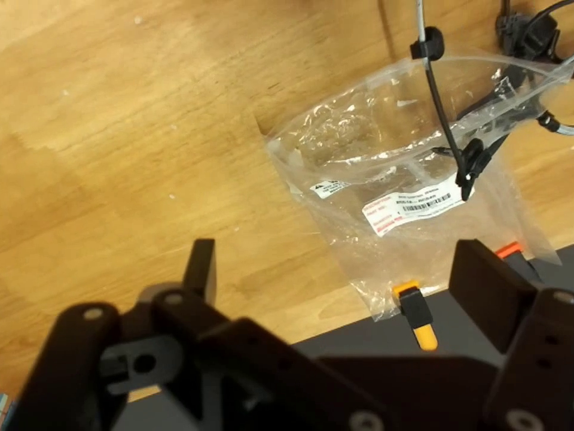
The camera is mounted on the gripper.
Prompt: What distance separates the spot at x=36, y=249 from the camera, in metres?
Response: roughly 0.444 m

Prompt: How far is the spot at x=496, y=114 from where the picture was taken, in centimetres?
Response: roughly 38.9 cm

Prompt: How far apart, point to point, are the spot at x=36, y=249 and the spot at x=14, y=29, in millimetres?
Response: roughly 222 mm

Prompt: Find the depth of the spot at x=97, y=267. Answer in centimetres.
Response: roughly 46.9 cm

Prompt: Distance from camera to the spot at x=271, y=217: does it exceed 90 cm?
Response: no

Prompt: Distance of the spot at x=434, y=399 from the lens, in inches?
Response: roughly 3.4 in

